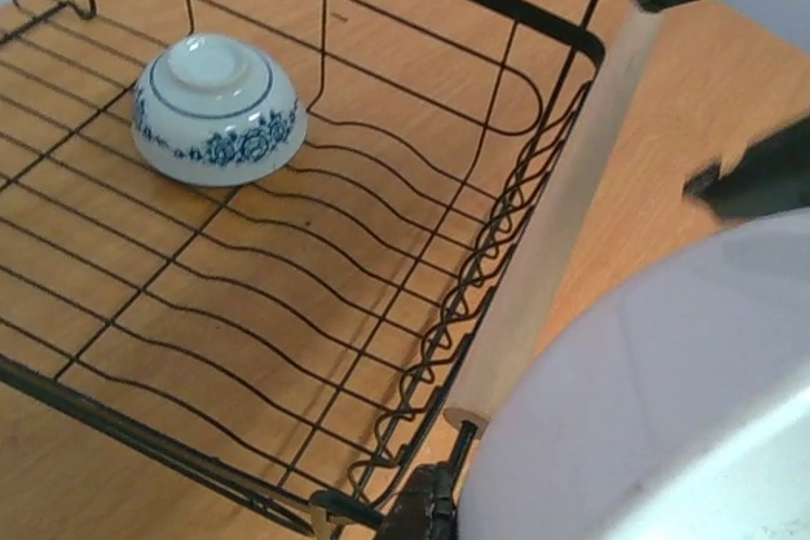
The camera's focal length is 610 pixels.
Query: Where, left or right, would the blue-and-white patterned bowl at <219, 119> be in a left-right mirrored copy of the picture?
Result: right
Query: If the dish rack at <267, 335> gets towed away from the middle of the image, which side goes last, left or right?
Result: right
